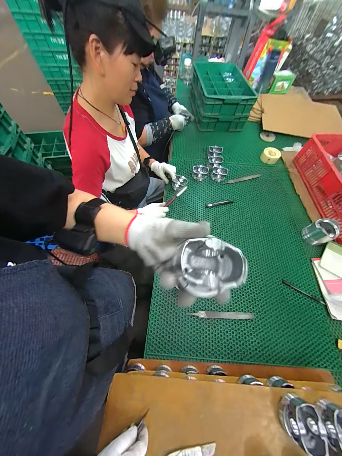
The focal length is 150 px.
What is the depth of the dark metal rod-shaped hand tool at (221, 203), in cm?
76.9
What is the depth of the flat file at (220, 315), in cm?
54.4
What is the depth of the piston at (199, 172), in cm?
83.1
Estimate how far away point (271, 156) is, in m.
0.891
